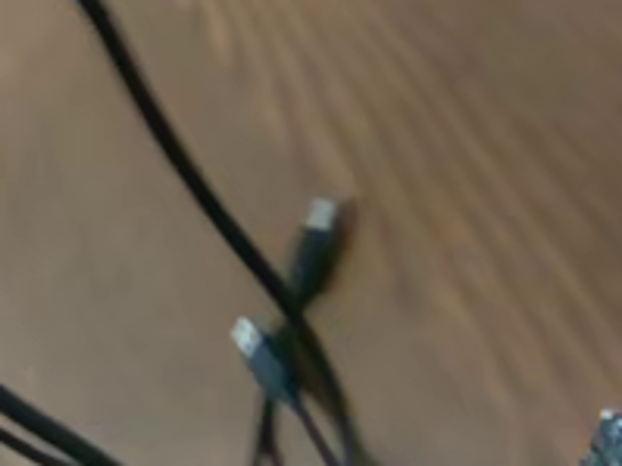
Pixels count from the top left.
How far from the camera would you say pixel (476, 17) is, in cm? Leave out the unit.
45.0

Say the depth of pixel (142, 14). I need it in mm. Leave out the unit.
575

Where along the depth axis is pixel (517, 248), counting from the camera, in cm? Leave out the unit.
38.7

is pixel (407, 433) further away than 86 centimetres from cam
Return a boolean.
False

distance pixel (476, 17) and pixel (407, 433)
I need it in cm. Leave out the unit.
18.1

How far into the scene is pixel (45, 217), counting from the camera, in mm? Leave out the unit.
530

